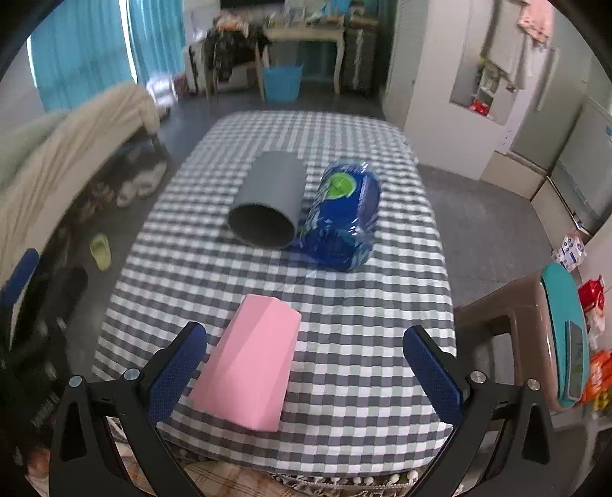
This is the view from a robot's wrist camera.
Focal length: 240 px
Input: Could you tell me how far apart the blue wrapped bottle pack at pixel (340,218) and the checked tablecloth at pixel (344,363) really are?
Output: Around 12.8 cm
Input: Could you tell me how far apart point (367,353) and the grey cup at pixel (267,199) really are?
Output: Around 16.5 cm
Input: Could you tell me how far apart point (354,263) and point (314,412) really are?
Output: Around 14.5 cm
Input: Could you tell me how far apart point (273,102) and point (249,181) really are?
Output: Around 195.5 cm
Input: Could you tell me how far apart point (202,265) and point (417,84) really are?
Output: Around 122.3 cm
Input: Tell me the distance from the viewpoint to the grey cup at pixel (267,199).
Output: Around 20.5 cm
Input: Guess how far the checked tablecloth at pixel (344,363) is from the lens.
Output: Around 19.2 cm
